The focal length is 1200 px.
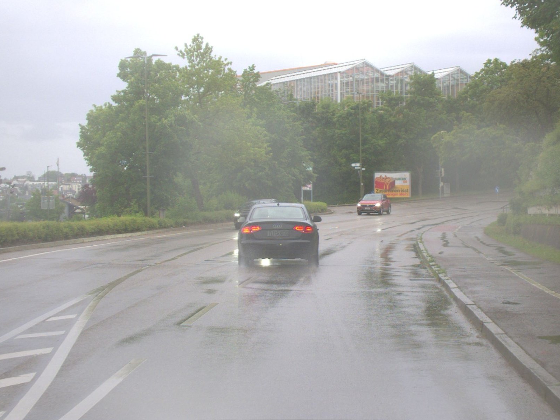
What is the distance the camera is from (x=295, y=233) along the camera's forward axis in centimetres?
2472

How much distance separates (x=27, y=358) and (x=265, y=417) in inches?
131

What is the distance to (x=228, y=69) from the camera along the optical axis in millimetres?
62901

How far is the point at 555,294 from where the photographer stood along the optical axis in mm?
16355

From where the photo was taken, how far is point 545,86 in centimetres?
4977

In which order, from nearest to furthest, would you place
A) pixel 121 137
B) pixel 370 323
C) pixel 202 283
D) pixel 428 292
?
1. pixel 370 323
2. pixel 428 292
3. pixel 202 283
4. pixel 121 137

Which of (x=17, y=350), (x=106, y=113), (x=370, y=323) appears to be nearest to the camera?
(x=17, y=350)

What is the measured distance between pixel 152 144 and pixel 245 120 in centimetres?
898

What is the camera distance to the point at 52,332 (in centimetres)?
1254

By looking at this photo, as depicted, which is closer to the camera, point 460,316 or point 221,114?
point 460,316

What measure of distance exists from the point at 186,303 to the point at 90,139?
44637 millimetres

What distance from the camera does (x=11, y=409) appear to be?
8.16m

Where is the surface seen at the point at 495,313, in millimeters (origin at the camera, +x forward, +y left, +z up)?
(13928, -2500, -1194)

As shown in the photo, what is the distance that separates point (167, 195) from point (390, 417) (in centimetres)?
5080

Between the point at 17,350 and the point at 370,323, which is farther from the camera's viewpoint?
the point at 370,323

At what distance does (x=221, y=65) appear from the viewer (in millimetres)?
63579

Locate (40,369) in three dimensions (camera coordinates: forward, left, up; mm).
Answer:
(10002, 1992, -1318)

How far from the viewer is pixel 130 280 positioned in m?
20.3

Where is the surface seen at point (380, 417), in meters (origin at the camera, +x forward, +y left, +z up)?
(8.05, -0.68, -1.38)

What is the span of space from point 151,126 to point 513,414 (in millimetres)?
50462

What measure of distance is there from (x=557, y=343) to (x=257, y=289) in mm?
14264

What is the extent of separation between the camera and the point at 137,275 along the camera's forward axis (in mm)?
21273
